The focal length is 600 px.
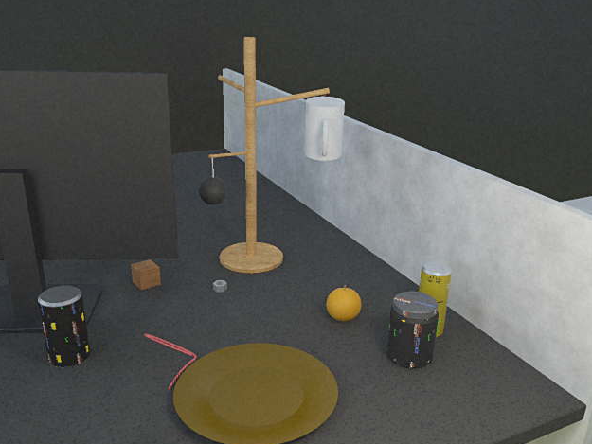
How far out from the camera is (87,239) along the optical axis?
1114 mm

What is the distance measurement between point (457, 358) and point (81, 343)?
0.632 m

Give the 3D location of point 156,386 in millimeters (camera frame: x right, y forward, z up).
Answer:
(-219, 950, -260)

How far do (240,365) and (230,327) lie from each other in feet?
0.434

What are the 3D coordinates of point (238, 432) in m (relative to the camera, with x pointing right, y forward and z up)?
(-0.081, 0.842, -0.295)

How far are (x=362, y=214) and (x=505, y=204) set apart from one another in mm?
474

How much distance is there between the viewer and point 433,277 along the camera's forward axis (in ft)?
3.430

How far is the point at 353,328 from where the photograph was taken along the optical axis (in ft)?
3.671

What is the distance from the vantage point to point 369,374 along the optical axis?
989 mm

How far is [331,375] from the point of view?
961mm

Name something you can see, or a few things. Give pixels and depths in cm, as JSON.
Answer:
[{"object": "block", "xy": [146, 275], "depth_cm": 123.6}, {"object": "can", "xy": [63, 326], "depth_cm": 96.0}, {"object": "plate", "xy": [255, 395], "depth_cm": 92.8}]

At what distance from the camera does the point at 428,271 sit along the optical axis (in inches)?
41.38

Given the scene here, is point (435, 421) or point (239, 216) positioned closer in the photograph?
point (435, 421)

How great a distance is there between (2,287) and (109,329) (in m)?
0.283

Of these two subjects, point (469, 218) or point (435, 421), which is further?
point (469, 218)

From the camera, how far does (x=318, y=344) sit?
107.0 centimetres

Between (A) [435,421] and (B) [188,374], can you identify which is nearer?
(A) [435,421]

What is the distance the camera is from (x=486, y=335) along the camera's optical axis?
110.6cm
